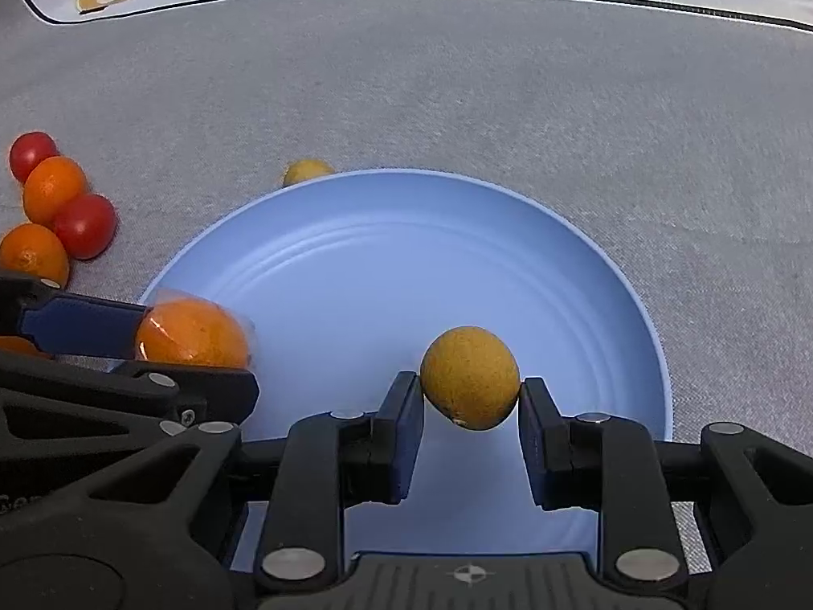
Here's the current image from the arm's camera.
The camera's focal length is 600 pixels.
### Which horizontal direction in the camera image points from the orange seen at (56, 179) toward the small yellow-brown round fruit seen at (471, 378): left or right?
right

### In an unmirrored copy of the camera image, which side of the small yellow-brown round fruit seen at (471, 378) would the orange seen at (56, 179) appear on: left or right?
left

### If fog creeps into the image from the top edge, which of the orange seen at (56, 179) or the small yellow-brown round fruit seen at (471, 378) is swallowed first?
the orange

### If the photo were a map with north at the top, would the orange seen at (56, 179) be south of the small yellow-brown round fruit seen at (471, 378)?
no

